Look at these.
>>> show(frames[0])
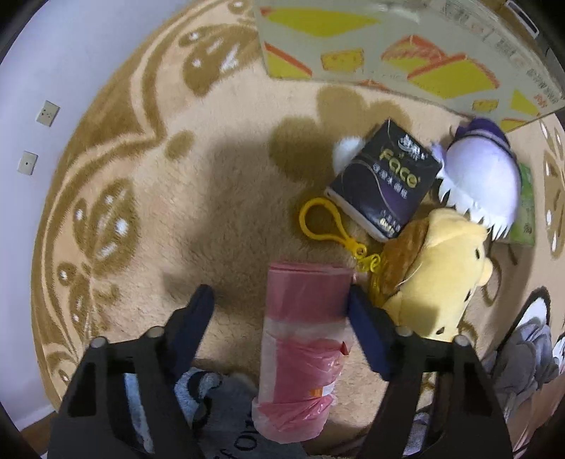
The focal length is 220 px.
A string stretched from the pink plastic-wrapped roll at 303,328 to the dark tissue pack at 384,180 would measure 9 centimetres.
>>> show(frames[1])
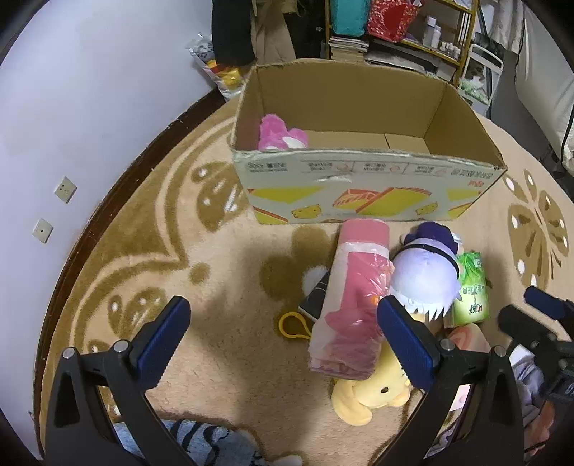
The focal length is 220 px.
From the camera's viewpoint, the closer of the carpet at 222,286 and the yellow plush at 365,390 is the yellow plush.
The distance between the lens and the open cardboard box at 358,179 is 15 centimetres.
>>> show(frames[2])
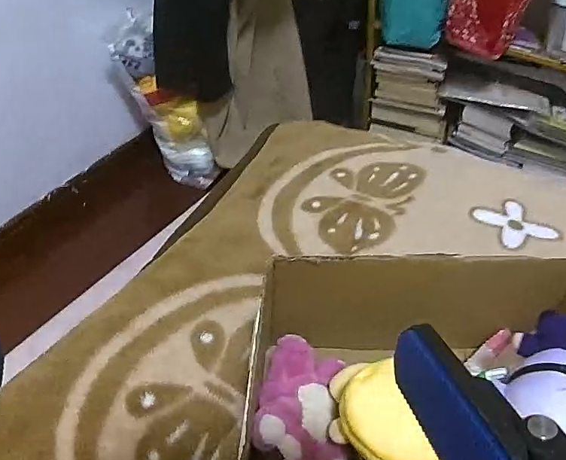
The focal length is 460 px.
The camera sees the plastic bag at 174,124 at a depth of 118 centimetres.
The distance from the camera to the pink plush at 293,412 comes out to 27 centimetres.
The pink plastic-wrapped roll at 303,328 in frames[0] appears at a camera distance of 10 centimetres.
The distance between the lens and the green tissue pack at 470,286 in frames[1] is 16 centimetres.
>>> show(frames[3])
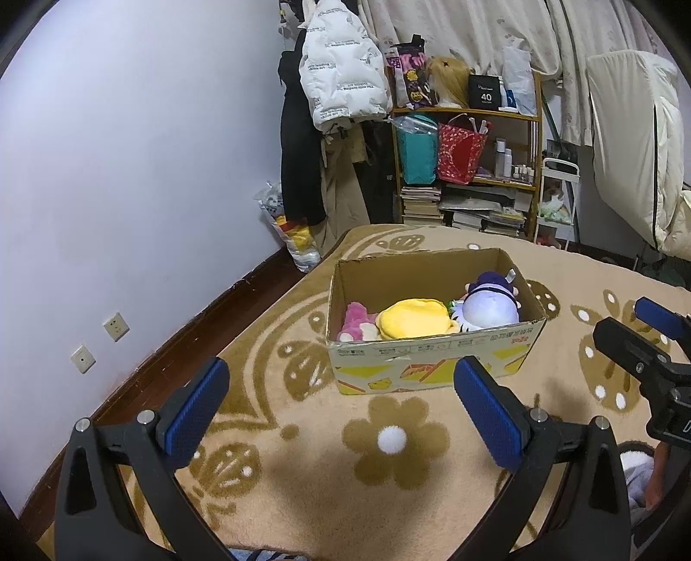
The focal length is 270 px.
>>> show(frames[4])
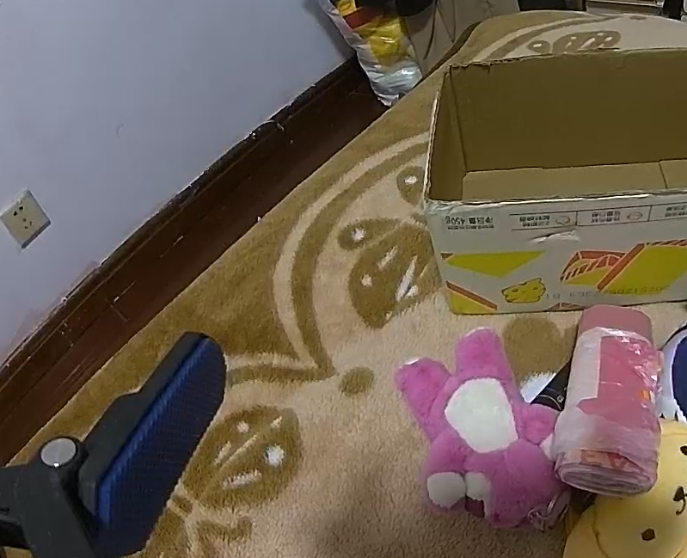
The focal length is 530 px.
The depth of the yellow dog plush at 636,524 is 20 centimetres.
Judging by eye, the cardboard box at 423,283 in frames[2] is 31 centimetres from the camera.
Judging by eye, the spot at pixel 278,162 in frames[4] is 136 centimetres from the camera.
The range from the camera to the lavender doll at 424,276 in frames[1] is 15 centimetres.
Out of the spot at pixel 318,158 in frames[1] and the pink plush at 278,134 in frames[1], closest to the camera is the spot at pixel 318,158 in frames[1].
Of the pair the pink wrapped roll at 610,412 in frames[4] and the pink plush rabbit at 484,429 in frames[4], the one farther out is the pink plush rabbit.
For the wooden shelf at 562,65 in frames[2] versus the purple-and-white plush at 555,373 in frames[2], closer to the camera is the purple-and-white plush.
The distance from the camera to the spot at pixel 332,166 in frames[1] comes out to 14 centimetres.
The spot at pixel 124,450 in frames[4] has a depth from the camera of 8 centimetres.
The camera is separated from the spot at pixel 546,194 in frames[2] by 55 centimetres.
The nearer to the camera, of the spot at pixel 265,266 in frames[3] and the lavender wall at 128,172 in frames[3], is the lavender wall at 128,172 in frames[3].
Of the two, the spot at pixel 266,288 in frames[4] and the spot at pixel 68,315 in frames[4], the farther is the spot at pixel 68,315 in frames[4].
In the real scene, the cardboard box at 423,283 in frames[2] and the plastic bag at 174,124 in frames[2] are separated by 100 centimetres, point to point.
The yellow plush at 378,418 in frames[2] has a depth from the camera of 24 centimetres.
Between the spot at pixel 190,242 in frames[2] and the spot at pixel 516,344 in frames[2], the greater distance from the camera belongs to the spot at pixel 190,242 in frames[2].
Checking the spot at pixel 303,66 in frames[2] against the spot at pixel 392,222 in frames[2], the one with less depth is the spot at pixel 392,222 in frames[2].
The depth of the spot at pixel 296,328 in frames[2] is 35 centimetres.
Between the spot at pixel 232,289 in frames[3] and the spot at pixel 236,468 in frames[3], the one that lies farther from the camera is the spot at pixel 232,289 in frames[3].
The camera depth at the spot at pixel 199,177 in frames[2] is 129 centimetres.
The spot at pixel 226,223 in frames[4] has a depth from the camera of 128 centimetres.
